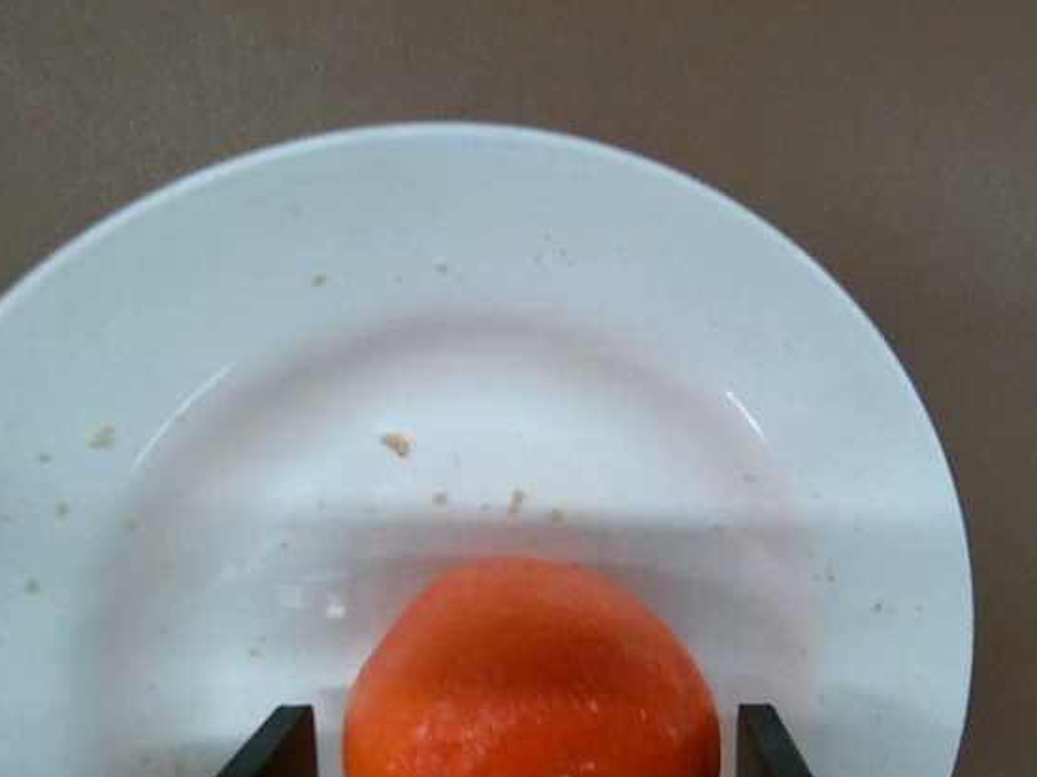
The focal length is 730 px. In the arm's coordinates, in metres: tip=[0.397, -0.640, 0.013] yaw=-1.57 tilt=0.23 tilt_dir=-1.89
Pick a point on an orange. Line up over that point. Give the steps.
Orange: pixel (532, 734)
Spot straight below the gripper: (527, 722)
Gap right in the image ≈ -0.005 m
Gap up in the image ≈ 0.021 m
Image right, in the arm's axes = (cos(yaw), sin(yaw)) = (cos(-1.57), sin(-1.57)) = (0.001, -1.000)
Image up, in the arm's axes = (-sin(yaw), cos(yaw)) = (1.000, 0.001)
Move = gap right × image right + gap up × image up = -0.005 × (0.001, -1.000) + 0.021 × (1.000, 0.001) = (0.021, 0.005) m
New position = tip + move = (0.397, -0.640) + (0.021, 0.005) = (0.418, -0.635) m
Distance to move = √(0.021² + 0.005²) = 0.022 m
Lined up before moving (within 0.02 m)? 0.022 ≥ 0.02, so no
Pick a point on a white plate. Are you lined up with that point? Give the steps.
White plate: pixel (200, 532)
Spot straight below the gripper: (527, 722)
Gap right in the image ≈ -0.068 m
Gap up in the image ≈ 0.045 m
Image right, in the arm's axes = (cos(yaw), sin(yaw)) = (cos(-1.57), sin(-1.57)) = (0.001, -1.000)
Image up, in the arm's axes = (-sin(yaw), cos(yaw)) = (1.000, 0.001)
Move = gap right × image right + gap up × image up = -0.068 × (0.001, -1.000) + 0.045 × (1.000, 0.001) = (0.045, 0.068) m
New position = tip + move = (0.397, -0.640) + (0.045, 0.068) = (0.442, -0.572) m
Distance to move = √(0.045² + 0.068²) = 0.082 m
Lined up (within 0.02 m)? 0.082 ≥ 0.02, so no
